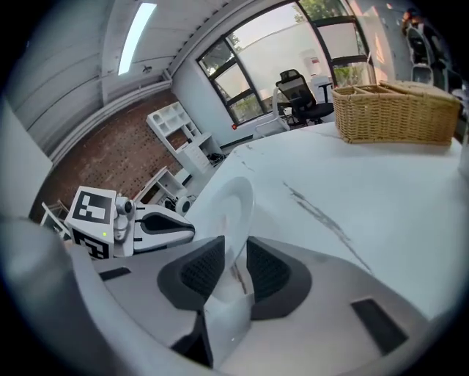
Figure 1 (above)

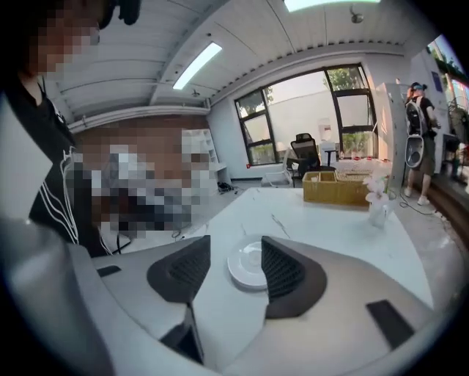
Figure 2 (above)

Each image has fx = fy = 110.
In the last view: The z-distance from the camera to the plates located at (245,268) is 0.23 m.
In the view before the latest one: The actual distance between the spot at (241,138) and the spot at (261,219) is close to 3.23 m.
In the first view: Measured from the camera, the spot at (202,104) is 2.63 m away.
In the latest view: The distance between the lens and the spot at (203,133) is 3.29 m.
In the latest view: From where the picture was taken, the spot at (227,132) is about 3.39 m away.
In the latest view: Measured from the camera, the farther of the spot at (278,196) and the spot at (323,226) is the spot at (278,196).
